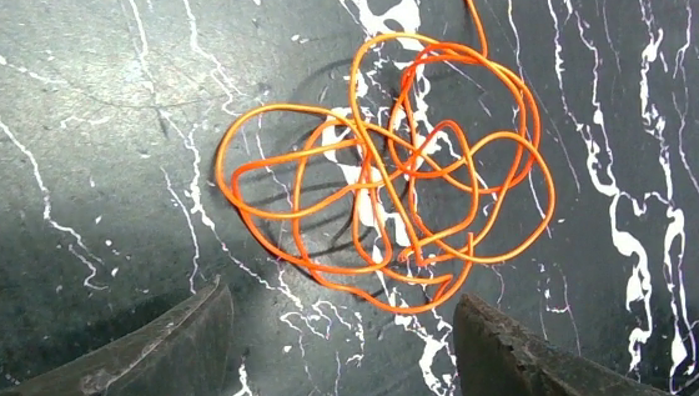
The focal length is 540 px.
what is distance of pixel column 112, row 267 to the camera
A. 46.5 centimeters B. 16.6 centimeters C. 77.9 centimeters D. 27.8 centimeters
B
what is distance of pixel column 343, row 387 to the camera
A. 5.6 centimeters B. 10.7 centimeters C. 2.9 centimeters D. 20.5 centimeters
D
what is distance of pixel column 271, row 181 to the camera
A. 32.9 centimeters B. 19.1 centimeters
B
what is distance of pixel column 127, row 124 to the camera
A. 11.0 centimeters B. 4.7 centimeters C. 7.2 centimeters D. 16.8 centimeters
D
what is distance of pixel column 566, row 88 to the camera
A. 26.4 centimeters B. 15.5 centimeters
A
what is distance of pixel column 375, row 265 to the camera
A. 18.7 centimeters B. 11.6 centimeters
A
